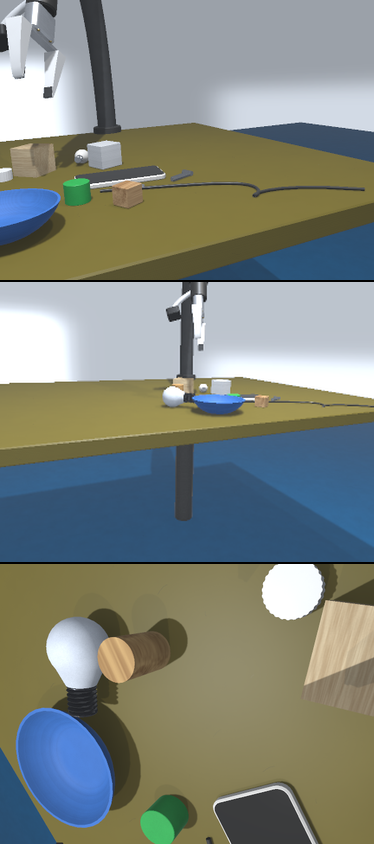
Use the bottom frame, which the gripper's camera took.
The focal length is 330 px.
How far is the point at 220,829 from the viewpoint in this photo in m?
0.292

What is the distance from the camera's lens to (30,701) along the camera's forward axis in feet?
1.184

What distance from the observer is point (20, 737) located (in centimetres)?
33.6

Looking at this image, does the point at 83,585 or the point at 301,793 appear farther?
the point at 83,585

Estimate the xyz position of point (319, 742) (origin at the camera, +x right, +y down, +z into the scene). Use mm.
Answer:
(93, 27, 233)

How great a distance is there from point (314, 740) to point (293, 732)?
0.049 ft

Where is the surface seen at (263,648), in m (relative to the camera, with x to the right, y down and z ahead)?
(0.054, -0.039, 0.232)

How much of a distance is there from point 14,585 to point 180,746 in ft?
0.745

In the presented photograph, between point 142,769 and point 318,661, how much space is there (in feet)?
0.655

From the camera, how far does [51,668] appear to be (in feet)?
1.090

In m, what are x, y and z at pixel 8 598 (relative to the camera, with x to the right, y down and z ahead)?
(-0.180, -0.107, 0.332)

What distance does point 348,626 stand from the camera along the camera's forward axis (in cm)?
16.0

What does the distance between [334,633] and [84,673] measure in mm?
184

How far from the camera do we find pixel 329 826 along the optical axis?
0.246 meters

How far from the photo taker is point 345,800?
236 mm

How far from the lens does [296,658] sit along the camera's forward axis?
22.4 cm

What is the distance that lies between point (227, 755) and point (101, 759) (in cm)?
13.3

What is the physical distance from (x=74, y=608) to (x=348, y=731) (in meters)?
0.246

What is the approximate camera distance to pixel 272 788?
250 millimetres
